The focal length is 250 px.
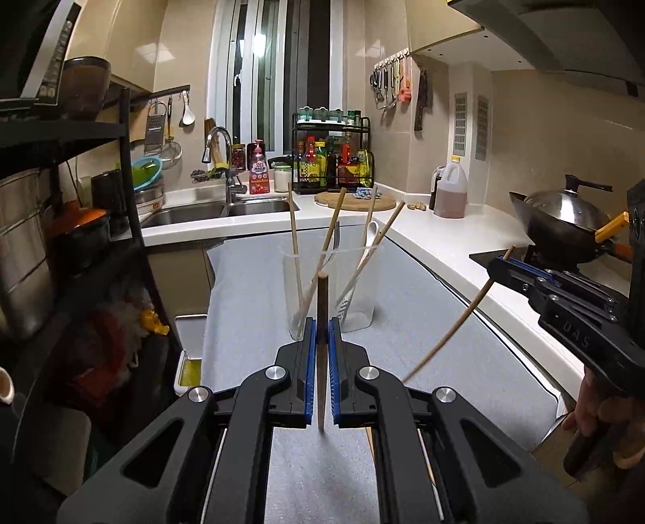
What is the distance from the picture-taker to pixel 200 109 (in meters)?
0.997

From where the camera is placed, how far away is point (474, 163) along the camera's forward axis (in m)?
0.856

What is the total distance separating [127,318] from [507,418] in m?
1.025

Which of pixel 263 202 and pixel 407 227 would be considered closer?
pixel 407 227

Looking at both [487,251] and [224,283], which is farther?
[487,251]

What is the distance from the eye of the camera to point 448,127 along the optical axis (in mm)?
893

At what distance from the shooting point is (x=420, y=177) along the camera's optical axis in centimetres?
97.2

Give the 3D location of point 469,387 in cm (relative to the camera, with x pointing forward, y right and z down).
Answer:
(27.8, 21.0, 18.0)

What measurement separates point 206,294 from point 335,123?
3.212 feet

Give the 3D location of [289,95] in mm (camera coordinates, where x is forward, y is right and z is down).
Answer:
(1172, -191, -946)

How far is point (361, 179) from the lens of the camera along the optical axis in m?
1.230

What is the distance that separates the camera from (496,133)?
78.3 cm

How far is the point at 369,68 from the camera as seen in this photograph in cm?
105.5

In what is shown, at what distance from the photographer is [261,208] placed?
1161mm

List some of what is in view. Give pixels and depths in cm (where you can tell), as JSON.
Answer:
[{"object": "wok", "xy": [564, 218]}, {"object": "wooden chopstick", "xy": [321, 363]}, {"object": "grey mat", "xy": [250, 290], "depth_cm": 51.0}, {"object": "black shelf rack", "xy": [135, 229], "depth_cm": 62.0}, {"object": "clear plastic holder", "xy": [363, 298]}]

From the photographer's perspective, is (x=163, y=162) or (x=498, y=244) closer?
(x=498, y=244)

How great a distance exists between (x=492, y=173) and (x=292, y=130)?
997 mm

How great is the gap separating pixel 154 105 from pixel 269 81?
0.659 metres
